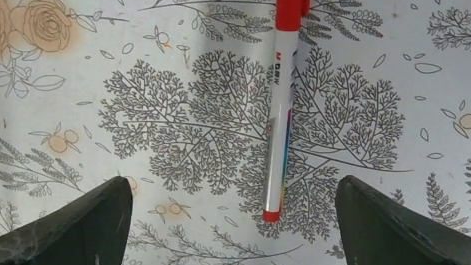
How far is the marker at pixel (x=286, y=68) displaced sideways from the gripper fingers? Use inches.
right by 0.9 in

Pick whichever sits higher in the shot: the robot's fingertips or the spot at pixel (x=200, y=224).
the robot's fingertips

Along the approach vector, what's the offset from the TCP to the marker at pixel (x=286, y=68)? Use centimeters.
6.5 cm

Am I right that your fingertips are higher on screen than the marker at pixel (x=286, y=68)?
no

